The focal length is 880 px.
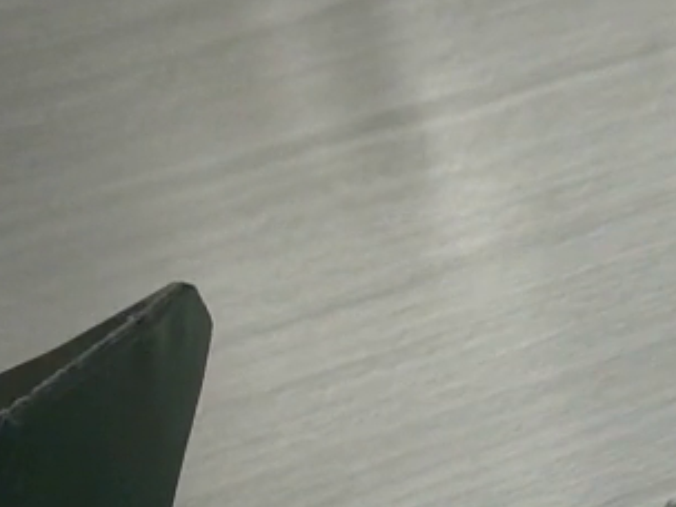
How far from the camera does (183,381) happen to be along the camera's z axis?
0.145 metres

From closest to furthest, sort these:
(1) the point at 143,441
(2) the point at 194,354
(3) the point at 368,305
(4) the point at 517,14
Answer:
(1) the point at 143,441, (2) the point at 194,354, (4) the point at 517,14, (3) the point at 368,305

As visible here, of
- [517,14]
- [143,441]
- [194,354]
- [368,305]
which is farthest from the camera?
[368,305]

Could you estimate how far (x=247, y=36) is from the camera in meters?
0.342

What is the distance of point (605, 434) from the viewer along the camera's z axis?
38.0cm

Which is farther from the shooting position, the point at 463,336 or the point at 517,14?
the point at 463,336

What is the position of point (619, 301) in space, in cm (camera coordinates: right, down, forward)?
(12.2, 2.1, 36.7)

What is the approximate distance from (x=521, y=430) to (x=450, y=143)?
0.129m

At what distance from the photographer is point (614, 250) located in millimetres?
362

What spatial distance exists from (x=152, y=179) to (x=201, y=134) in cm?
2.5

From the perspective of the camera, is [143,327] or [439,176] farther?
[439,176]

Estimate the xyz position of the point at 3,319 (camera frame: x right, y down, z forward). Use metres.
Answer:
(-0.127, 0.024, 0.364)

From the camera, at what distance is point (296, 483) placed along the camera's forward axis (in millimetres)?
381

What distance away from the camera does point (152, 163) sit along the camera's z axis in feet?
1.155

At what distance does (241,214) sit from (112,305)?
0.061 meters

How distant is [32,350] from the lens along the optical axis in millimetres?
367

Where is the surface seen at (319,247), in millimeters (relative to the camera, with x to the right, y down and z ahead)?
(-7, -3, 360)

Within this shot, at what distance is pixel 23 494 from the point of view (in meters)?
0.096

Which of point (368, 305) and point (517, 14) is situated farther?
point (368, 305)

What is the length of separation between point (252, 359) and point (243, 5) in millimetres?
141

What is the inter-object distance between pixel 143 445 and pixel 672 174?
11.43 inches

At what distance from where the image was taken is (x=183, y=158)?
1.154 feet

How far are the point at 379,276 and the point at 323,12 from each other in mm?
108
